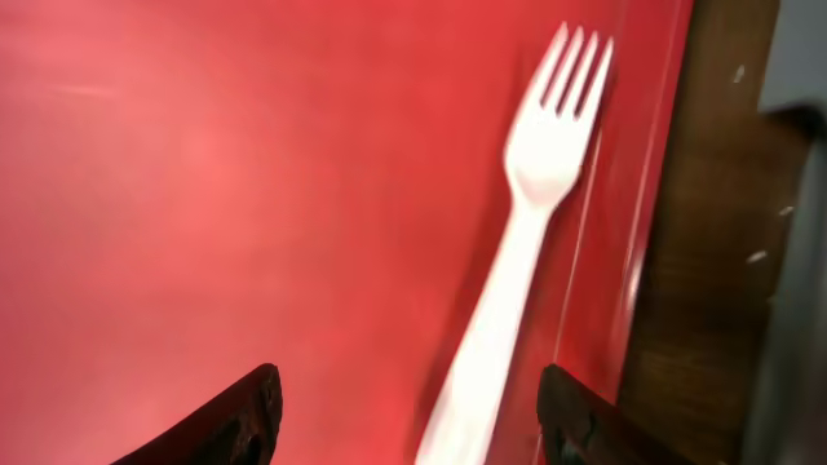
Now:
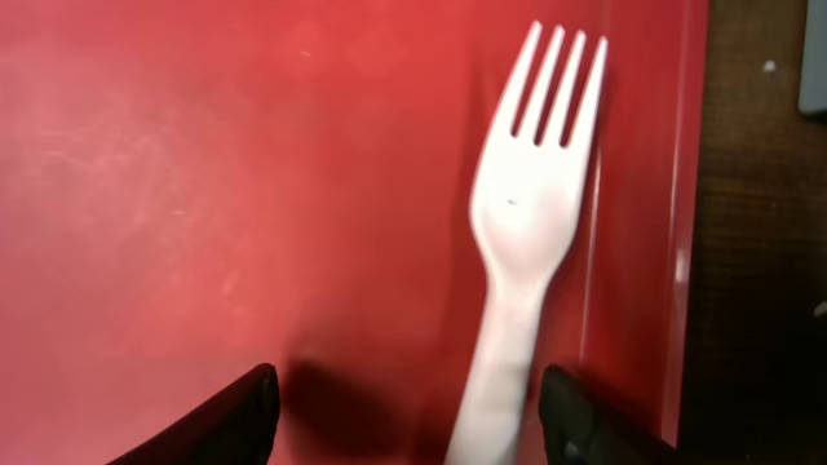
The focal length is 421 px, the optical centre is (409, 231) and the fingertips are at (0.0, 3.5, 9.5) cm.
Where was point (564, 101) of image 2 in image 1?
[578, 83]
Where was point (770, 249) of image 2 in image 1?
[722, 210]
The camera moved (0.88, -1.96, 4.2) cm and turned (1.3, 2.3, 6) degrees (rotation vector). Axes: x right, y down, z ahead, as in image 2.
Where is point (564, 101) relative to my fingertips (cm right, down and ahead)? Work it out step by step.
Same point in image 1: (578, 83)
Lens distortion: small, but the point shifts too little to triangulate reliably
Depth ≈ 9.9 cm
Right of the camera = (x - centre x) * depth / focal length = (564 - 409) * 9.9 / 421 = 3.6 cm
Down from the camera = (y - centre y) * depth / focal length = (101 - 231) * 9.9 / 421 = -3.1 cm
From the fingertips = (right, down, depth) - fingertips = (3.6, -3.1, 9.9) - (0.0, 3.5, 9.5) = (3.6, -6.6, 0.4) cm
If I closed now, would that point be between the fingertips? no
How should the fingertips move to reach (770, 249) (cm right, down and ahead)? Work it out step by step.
Same point in image 1: (722, 210)
Lens distortion: small
Corrected for the turn = (722, 210) rotated by (-1.3, -2.3, -6) degrees = (693, 189)
Disparity in x = 693 - 770 = -77 px
Pixels from centre = 693 - 409 = 284 px
Depth = (focal length * move right - pixels from centre * move ahead) / disparity = (421 * 0.88 - 284 * 4.2) / (-77) = (370.48 - 1192.8) / (-77) = -822.32 / (-77) = 10.7 cm
Right of the camera = (x - centre x) * depth / focal length = (770 - 409) * 10.7 / 421 = 9.2 cm
Down from the camera = (y - centre y) * depth / focal length = (249 - 231) * 10.7 / 421 = 0.5 cm
From the fingertips = (right, down, depth) - fingertips = (9.2, 0.5, 10.7) - (0.0, 3.5, 9.5) = (9.2, -3.0, 1.2) cm
If I closed now, would that point be between the fingertips? no
